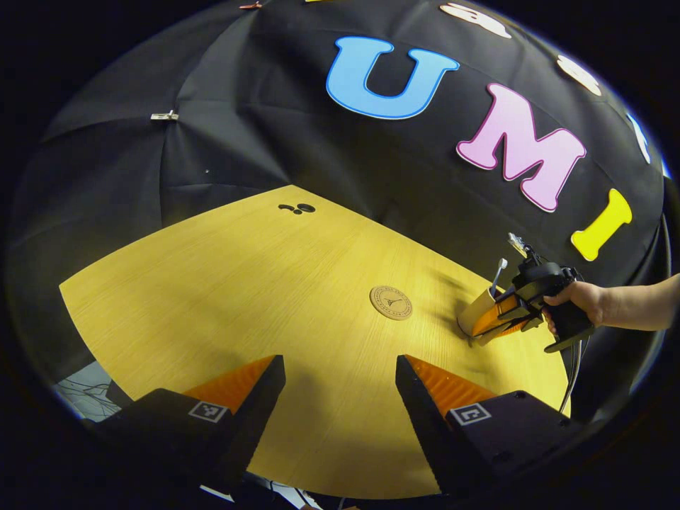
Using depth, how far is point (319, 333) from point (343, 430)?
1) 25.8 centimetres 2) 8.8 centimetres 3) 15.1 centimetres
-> 3)
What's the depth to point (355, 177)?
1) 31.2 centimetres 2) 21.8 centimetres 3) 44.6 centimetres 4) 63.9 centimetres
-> 4)
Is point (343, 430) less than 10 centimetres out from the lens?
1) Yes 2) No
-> 2)
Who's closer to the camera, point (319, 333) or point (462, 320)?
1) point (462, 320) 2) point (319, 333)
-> 2)
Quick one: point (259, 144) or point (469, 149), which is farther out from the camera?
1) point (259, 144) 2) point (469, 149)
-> 1)
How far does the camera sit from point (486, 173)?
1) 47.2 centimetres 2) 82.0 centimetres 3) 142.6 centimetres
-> 1)
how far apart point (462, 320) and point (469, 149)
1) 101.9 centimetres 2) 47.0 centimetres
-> 2)
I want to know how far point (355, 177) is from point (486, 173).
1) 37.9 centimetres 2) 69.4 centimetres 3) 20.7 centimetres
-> 1)
